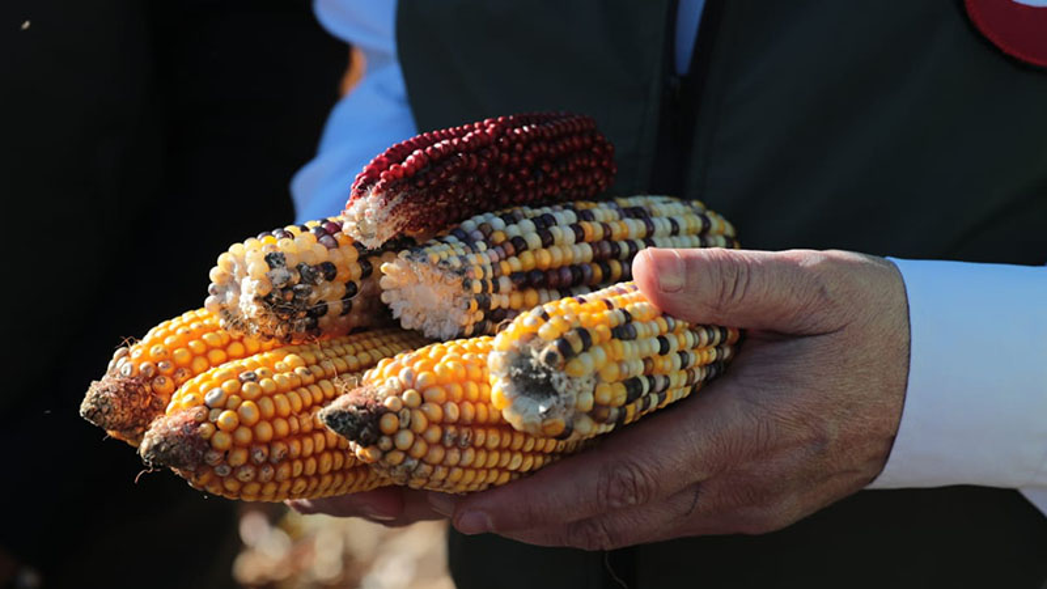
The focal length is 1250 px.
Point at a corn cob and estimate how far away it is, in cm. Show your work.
Position in the image: (537, 259)
Endpoints: (382, 299), (717, 215)
Size in the image = √((717 - 382)² + (299 - 215)²) = 345 px
Real size ≈ 12.6 cm
Depth = focal length · real size / size in the image = 1250 · 12.6 / 345 = 45.7 cm
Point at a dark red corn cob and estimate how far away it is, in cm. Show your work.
Position in the image: (477, 173)
Endpoints: (346, 207), (607, 142)
Size in the image = √((607 - 346)² + (207 - 142)²) = 269 px
Real size ≈ 9.9 cm
Depth = focal length · real size / size in the image = 1250 · 9.9 / 269 = 46.0 cm
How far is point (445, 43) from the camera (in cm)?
56.9
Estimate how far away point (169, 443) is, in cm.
39.5
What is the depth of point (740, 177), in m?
0.52
